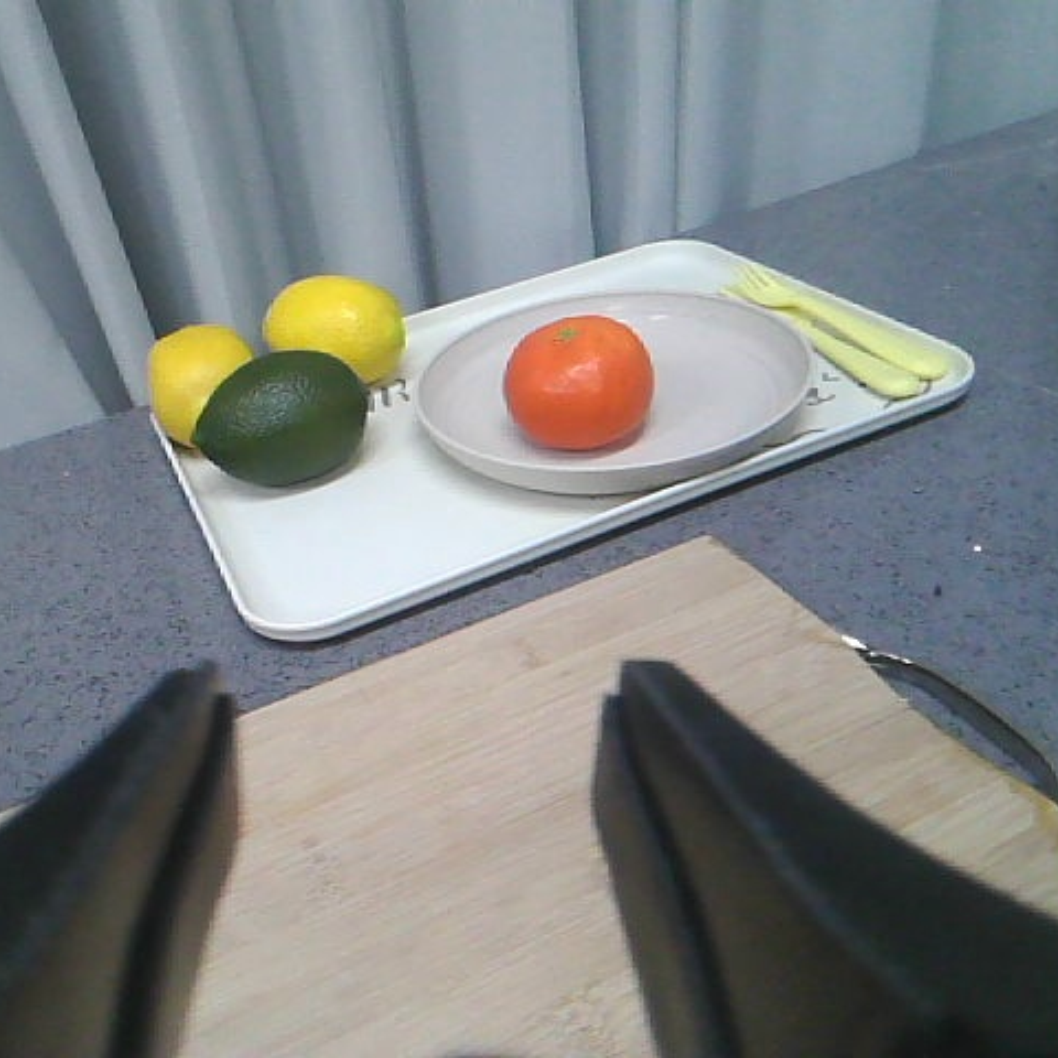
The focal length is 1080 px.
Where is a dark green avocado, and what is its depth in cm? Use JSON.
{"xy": [283, 417], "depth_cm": 50.9}
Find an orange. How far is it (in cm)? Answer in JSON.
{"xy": [578, 382], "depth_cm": 49.3}
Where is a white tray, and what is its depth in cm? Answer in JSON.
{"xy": [371, 519], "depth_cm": 51.0}
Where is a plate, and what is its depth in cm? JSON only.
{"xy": [721, 397], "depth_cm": 55.7}
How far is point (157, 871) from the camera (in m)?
0.091
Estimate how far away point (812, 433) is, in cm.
51.5
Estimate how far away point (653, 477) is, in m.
0.472
